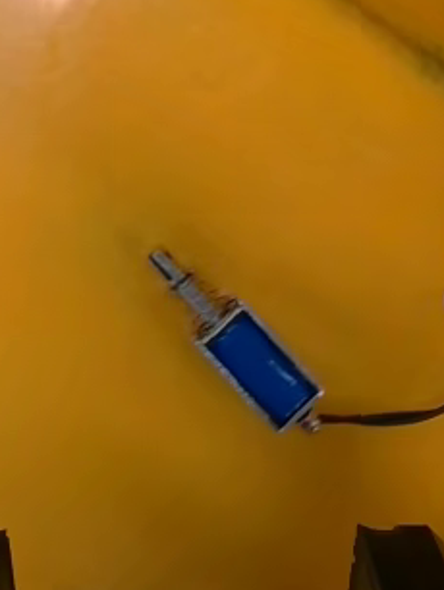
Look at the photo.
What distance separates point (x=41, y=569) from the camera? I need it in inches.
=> Close to 7.9 in.
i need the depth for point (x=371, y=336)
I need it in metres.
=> Point (x=371, y=336) sits about 0.204 m away.
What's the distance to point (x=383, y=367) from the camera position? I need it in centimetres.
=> About 20.6 cm from the camera.
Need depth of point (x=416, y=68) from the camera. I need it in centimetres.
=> Roughly 18.8 cm from the viewpoint.
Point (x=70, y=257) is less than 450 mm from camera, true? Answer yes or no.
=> Yes
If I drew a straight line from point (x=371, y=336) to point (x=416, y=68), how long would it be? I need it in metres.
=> Approximately 0.070 m.
